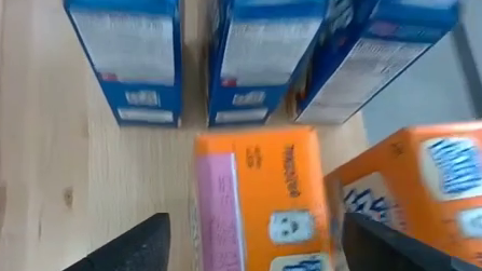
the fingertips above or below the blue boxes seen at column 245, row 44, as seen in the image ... below
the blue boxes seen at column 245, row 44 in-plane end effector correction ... left 0.5 cm; up 5.4 cm
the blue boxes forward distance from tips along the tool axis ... 6.2 cm
